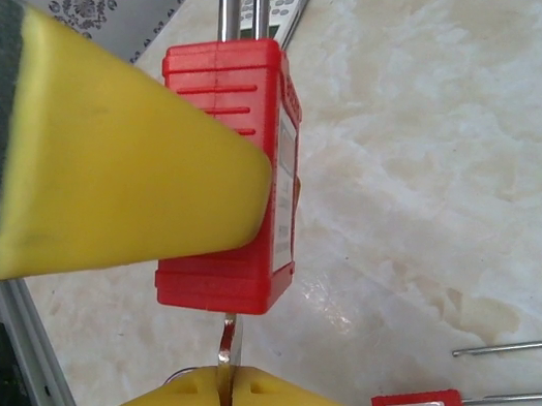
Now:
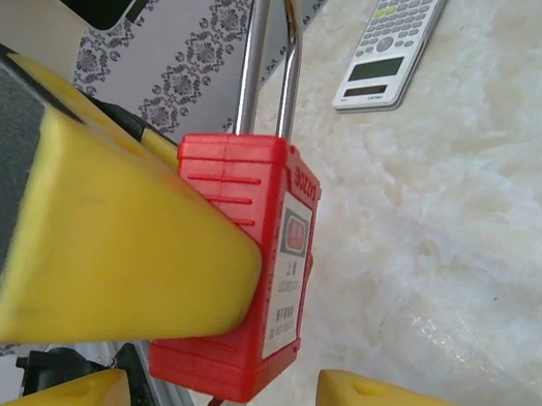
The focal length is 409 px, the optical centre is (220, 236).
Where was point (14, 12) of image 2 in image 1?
out of view
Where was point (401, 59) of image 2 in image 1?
[277, 27]
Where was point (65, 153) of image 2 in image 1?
moved
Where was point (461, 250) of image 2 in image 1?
[321, 213]
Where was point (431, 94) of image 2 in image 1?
[303, 64]
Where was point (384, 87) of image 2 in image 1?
hidden
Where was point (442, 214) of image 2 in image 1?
[306, 179]
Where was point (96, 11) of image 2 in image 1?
moved
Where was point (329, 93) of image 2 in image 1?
hidden
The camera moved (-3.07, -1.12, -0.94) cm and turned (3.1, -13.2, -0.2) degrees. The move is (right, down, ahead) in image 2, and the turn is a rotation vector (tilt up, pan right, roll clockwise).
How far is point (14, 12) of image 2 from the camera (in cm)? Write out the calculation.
In image 1: out of view, so can't triangulate
Depth by eye ≈ 10.6 cm
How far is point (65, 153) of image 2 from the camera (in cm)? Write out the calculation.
In image 1: it moved, so can't triangulate
Depth by eye ≈ 5.6 cm
